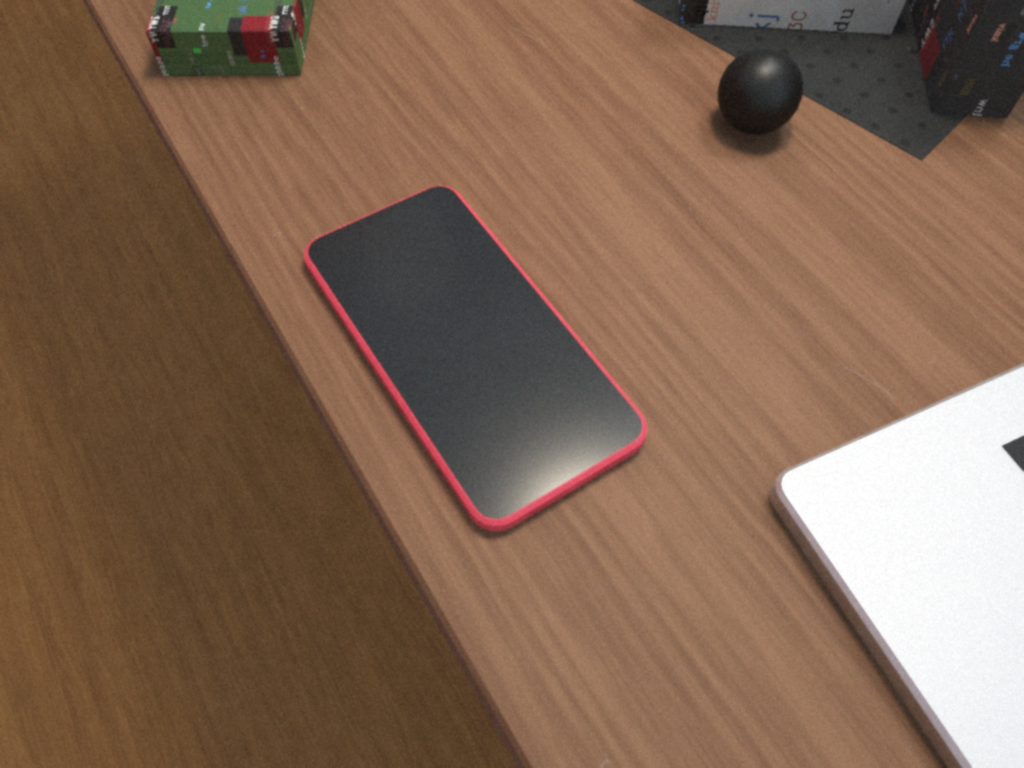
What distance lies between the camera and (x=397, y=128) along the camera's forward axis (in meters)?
0.420

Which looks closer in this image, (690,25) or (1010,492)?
(1010,492)

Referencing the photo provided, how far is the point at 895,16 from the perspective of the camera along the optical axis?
45.0cm

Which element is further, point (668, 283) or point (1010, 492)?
point (668, 283)

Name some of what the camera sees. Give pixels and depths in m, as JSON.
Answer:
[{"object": "ball", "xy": [760, 90], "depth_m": 0.388}]

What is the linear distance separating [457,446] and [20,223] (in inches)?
55.32

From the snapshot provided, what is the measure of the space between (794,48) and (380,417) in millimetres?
307

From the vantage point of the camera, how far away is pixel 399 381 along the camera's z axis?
33.2 centimetres

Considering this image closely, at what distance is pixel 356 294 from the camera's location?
1.163ft

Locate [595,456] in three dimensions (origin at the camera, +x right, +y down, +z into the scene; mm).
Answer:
(31, 27, 315)

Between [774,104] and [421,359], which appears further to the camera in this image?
[774,104]

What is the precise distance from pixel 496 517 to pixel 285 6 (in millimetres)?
292

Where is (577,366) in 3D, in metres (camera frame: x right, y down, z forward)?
(0.026, -0.007, 0.336)

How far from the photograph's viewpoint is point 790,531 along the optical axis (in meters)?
0.306

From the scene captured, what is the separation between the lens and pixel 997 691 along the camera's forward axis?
26.7 cm

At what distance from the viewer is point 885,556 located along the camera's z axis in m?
0.291

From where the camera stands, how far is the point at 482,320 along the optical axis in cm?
34.8

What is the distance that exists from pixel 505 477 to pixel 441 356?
0.060 meters
